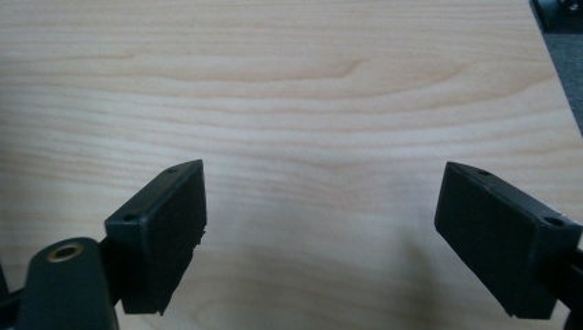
As far as I can tell, point (x=125, y=99) is 16.1 centimetres from the camera.
Point (x=393, y=157) has a depth from the camera of 12.9 centimetres.
The distance between the camera and point (x=521, y=171) comes out to 12.0 centimetres.
Point (x=190, y=227) has a depth from the camera of 8.7 centimetres.
Point (x=217, y=296) has a depth from the camera of 10.8 centimetres.
Along the camera's viewing axis, point (x=459, y=96) is 14.1 centimetres out.
The depth at point (x=283, y=220) is 12.0 centimetres.
